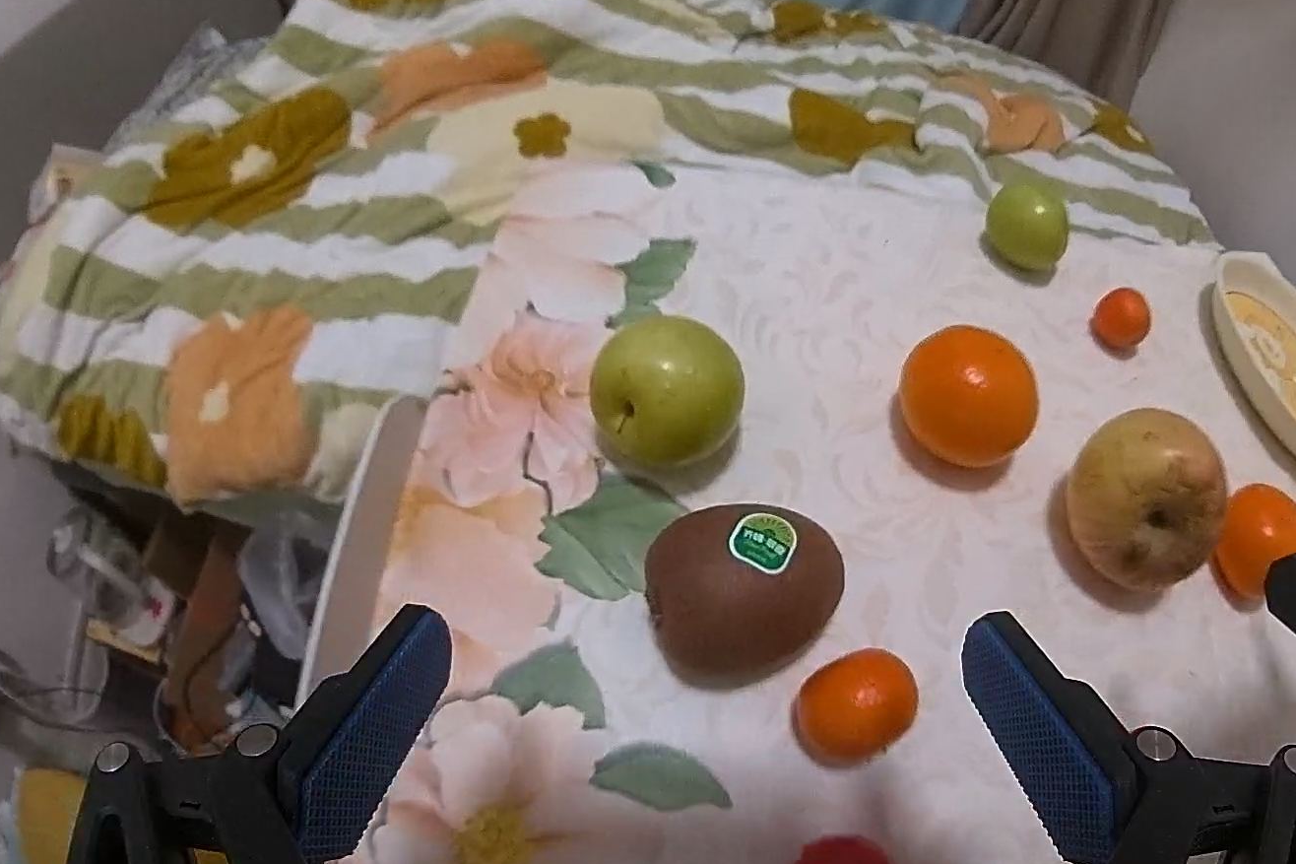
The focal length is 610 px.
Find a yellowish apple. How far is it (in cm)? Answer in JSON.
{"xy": [1146, 498], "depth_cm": 17.7}
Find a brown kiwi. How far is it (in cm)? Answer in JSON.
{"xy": [744, 594], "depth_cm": 16.6}
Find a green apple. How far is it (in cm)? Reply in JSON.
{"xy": [668, 390], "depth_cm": 19.7}
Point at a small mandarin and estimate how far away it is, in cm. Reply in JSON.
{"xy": [855, 703], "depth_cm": 15.8}
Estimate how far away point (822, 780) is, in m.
0.172
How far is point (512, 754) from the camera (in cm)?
16.9
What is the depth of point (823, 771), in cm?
17.4
